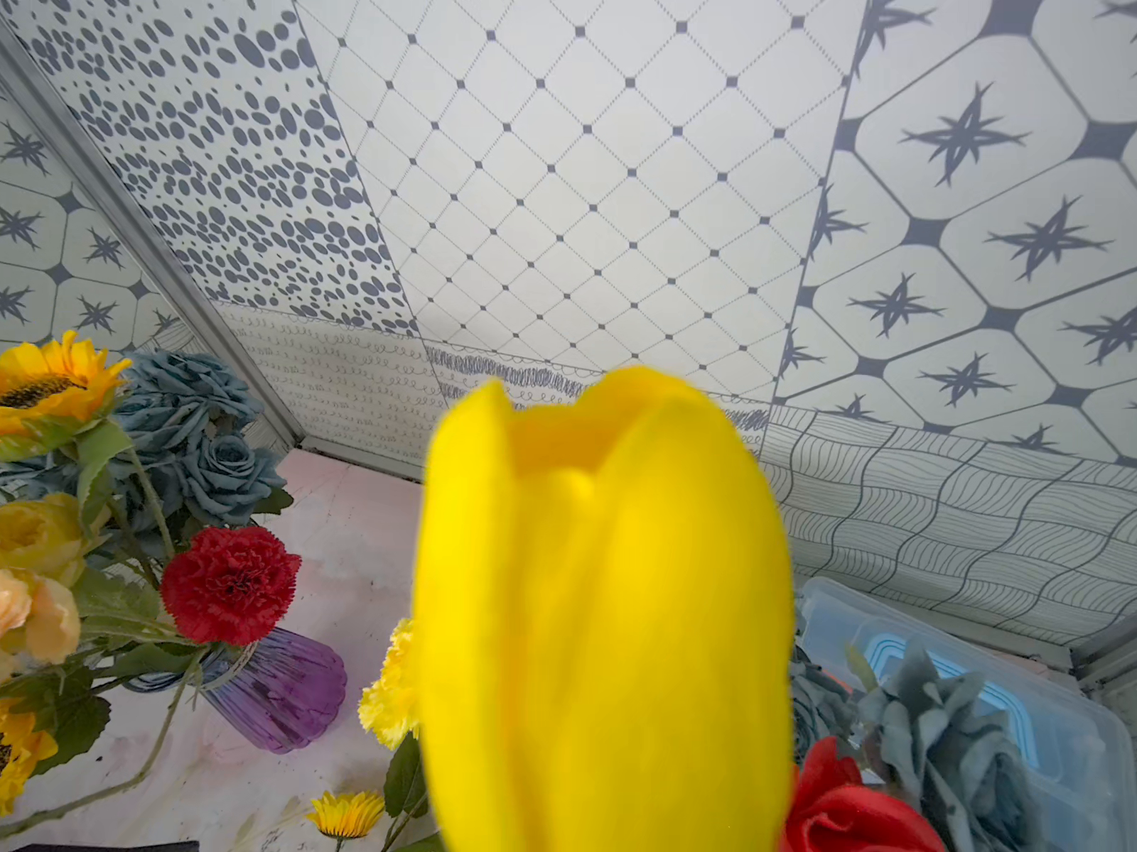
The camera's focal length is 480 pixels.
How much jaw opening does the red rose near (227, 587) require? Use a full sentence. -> The red rose near (227, 587) is approximately 70 millimetres in width.
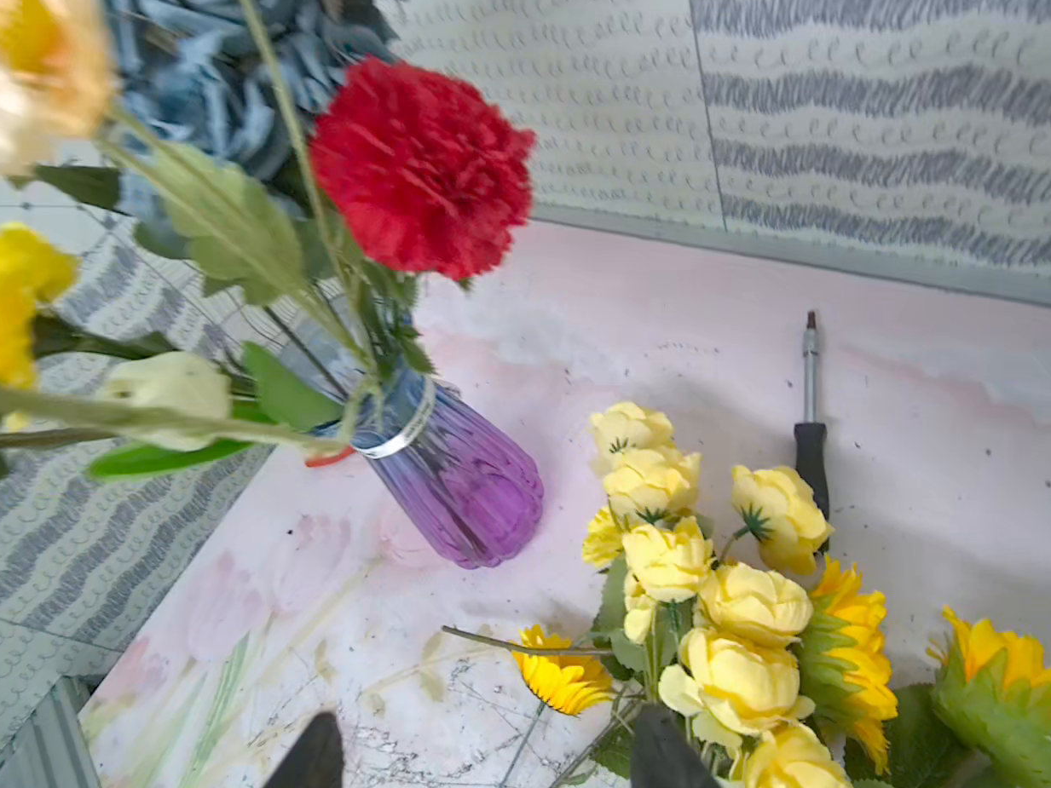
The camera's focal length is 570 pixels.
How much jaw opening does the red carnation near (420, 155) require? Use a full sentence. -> The red carnation near (420, 155) is approximately 72 millimetres in width.
